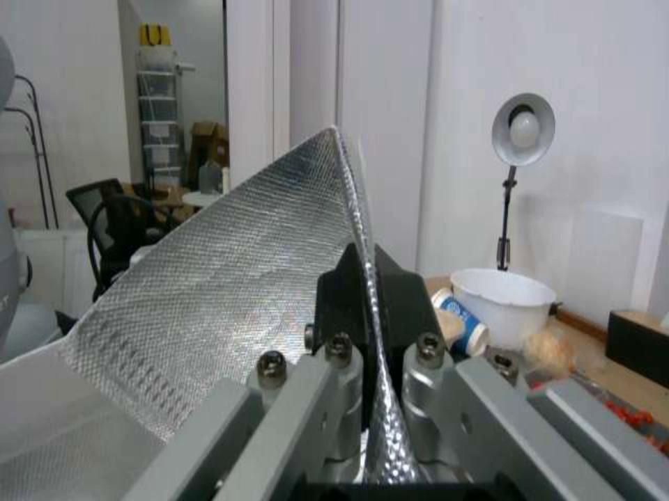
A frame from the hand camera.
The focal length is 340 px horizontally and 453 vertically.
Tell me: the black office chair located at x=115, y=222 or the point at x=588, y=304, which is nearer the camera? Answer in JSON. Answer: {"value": "point at x=588, y=304"}
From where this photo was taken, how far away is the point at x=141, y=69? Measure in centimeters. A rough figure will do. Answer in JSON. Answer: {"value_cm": 314}
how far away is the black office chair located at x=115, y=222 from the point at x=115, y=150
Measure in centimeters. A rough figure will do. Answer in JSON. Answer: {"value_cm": 109}
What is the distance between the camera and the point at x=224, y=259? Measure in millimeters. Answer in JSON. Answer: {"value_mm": 179}
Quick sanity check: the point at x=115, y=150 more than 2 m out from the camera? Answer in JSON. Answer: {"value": true}
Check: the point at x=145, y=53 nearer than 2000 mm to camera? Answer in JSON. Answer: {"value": false}
